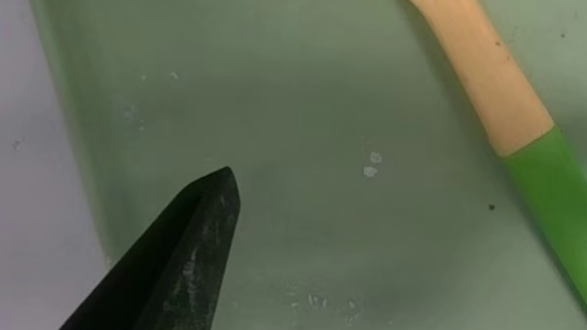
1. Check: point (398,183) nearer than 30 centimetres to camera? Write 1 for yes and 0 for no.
1
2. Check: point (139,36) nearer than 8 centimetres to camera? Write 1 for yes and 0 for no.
0
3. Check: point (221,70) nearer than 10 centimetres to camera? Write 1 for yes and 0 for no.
0
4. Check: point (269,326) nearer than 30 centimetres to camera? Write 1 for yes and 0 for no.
1
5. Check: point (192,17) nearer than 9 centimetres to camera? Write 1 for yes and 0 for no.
0
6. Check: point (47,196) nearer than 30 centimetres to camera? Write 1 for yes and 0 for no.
1
